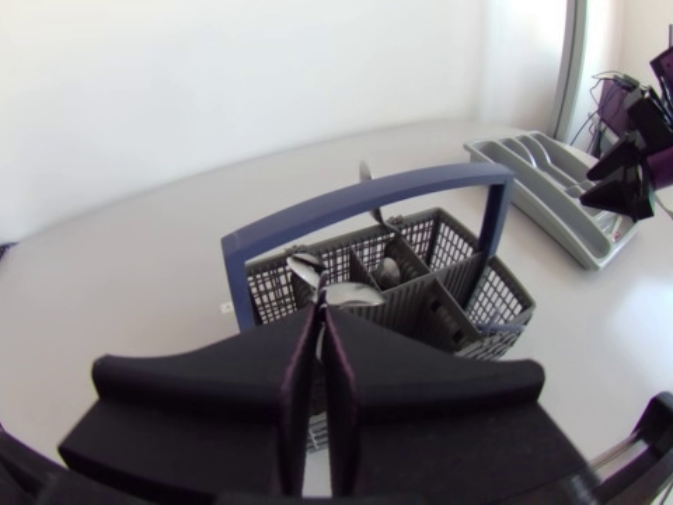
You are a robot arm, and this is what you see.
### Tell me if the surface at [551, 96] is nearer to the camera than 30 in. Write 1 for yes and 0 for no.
0

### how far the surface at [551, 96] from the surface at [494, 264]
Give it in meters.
1.240 m.

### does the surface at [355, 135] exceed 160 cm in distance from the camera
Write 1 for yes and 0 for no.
0

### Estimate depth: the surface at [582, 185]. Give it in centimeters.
49.9 cm.

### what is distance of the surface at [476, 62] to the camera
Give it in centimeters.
75.3 cm.

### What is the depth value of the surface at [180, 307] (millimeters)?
376 mm.

